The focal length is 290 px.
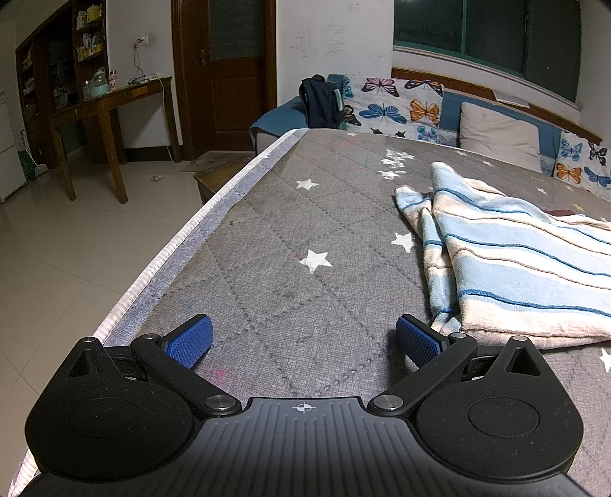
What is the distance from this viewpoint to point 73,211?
1.589 meters

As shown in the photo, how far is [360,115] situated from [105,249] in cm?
155.8

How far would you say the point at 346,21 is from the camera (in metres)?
1.368

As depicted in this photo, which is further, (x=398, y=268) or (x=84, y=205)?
(x=84, y=205)

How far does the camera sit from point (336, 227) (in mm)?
238

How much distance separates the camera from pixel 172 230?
1.392 meters

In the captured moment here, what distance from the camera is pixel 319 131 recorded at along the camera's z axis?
1.611 ft

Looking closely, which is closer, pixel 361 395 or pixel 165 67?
pixel 361 395

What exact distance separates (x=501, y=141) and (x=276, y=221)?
1710 mm

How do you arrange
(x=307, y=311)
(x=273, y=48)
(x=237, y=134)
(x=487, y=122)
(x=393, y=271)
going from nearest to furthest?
1. (x=307, y=311)
2. (x=393, y=271)
3. (x=487, y=122)
4. (x=273, y=48)
5. (x=237, y=134)

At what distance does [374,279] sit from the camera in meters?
0.189

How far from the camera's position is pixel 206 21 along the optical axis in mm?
1642

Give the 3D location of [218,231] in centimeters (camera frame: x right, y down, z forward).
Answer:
(-7.3, -1.8, 23.3)

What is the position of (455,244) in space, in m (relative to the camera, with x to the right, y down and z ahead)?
(0.105, -0.005, 0.182)

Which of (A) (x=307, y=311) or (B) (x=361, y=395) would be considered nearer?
(B) (x=361, y=395)

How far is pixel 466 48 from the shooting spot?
169.5 centimetres

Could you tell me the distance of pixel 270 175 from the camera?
0.324m

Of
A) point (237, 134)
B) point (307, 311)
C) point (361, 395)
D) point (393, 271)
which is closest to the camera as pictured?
point (361, 395)

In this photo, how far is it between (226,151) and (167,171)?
0.543 m

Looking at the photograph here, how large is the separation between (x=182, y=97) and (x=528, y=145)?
97.06 inches

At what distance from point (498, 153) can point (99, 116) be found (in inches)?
93.78

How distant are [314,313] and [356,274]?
4.4cm

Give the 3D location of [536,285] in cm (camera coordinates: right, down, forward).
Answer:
(16.5, 2.4, 15.4)
